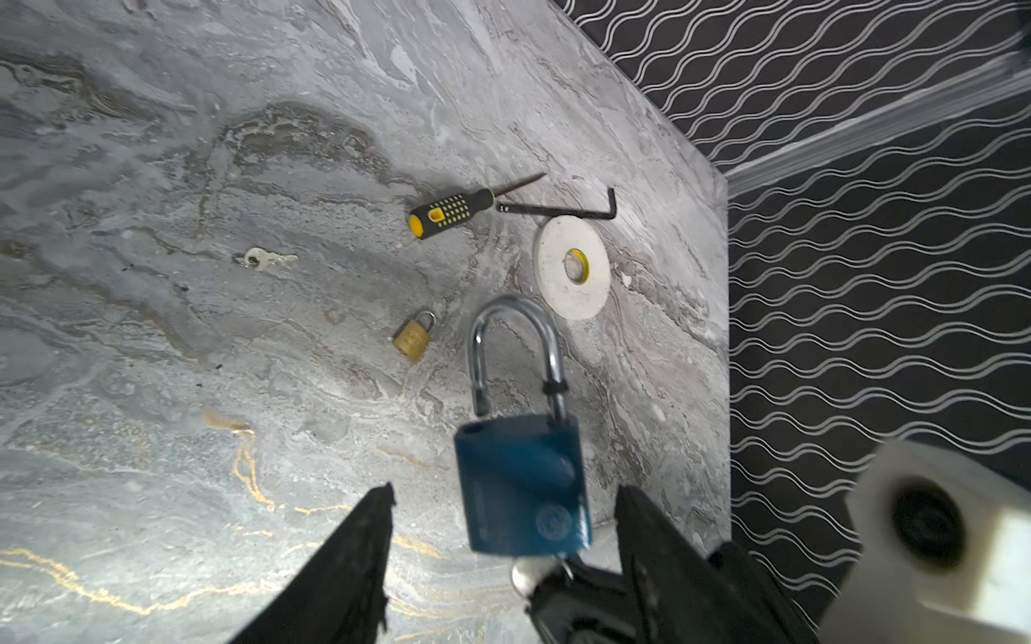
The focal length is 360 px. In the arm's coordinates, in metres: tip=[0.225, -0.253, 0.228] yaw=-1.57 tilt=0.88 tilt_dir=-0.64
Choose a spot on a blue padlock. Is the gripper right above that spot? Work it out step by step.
Blue padlock: pixel (521, 461)
Going straight down, the gripper lands at: (494, 505)
Error right in the picture ≈ 0.005 m
Error up in the picture ≈ 0.011 m
Picture right, in the arm's axes = (cos(yaw), sin(yaw)) = (cos(-1.57), sin(-1.57)) = (0.001, -1.000)
Picture up, in the arm's axes = (-sin(yaw), cos(yaw)) = (1.000, 0.001)
Move = error right × picture right + error up × picture up = 0.005 × (0.001, -1.000) + 0.011 × (1.000, 0.001) = (0.011, -0.005) m
Goal = tip + move = (0.225, -0.253) + (0.011, -0.005) = (0.236, -0.258) m
Length of the move = √(0.011² + (-0.005)²) = 0.012 m
Lined up (within 0.02 m)? 0.012 < 0.02, so yes
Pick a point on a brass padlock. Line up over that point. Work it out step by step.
Brass padlock: pixel (413, 338)
Going straight down, the gripper lands at: (494, 505)
Error right in the picture ≈ 0.057 m (as if seen from straight overhead; perspective puts the point's pixel left of the landing spot)
Error up in the picture ≈ 0.064 m
Picture right, in the arm's axes = (cos(yaw), sin(yaw)) = (cos(-1.57), sin(-1.57)) = (0.001, -1.000)
Picture up, in the arm's axes = (-sin(yaw), cos(yaw)) = (1.000, 0.001)
Move = error right × picture right + error up × picture up = 0.057 × (0.001, -1.000) + 0.064 × (1.000, 0.001) = (0.064, -0.057) m
Goal = tip + move = (0.225, -0.253) + (0.064, -0.057) = (0.289, -0.310) m
Length of the move = √(0.064² + (-0.057)²) = 0.086 m
Lined up already (within 0.02 m)? 0.086 ≥ 0.02, so no
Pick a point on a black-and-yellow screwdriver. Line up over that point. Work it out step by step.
Black-and-yellow screwdriver: pixel (452, 211)
Going straight down, the gripper lands at: (494, 505)
Error right in the picture ≈ 0.081 m (as if seen from straight overhead; perspective puts the point's pixel left of the landing spot)
Error up in the picture ≈ 0.170 m
Picture right, in the arm's axes = (cos(yaw), sin(yaw)) = (cos(-1.57), sin(-1.57)) = (0.001, -1.000)
Picture up, in the arm's axes = (-sin(yaw), cos(yaw)) = (1.000, 0.001)
Move = error right × picture right + error up × picture up = 0.081 × (0.001, -1.000) + 0.170 × (1.000, 0.001) = (0.170, -0.081) m
Goal = tip + move = (0.225, -0.253) + (0.170, -0.081) = (0.395, -0.334) m
Length of the move = √(0.170² + (-0.081)²) = 0.188 m
Lined up already (within 0.02 m)? 0.188 ≥ 0.02, so no
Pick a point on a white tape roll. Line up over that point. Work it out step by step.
White tape roll: pixel (574, 298)
Going straight down, the gripper lands at: (494, 505)
Error right in the picture ≈ 0.250 m
Error up in the picture ≈ 0.120 m
Picture right, in the arm's axes = (cos(yaw), sin(yaw)) = (cos(-1.57), sin(-1.57)) = (0.001, -1.000)
Picture up, in the arm's axes = (-sin(yaw), cos(yaw)) = (1.000, 0.001)
Move = error right × picture right + error up × picture up = 0.250 × (0.001, -1.000) + 0.120 × (1.000, 0.001) = (0.120, -0.250) m
Goal = tip + move = (0.225, -0.253) + (0.120, -0.250) = (0.345, -0.503) m
Length of the move = √(0.120² + (-0.250)²) = 0.277 m
Lined up already (within 0.02 m)? 0.277 ≥ 0.02, so no
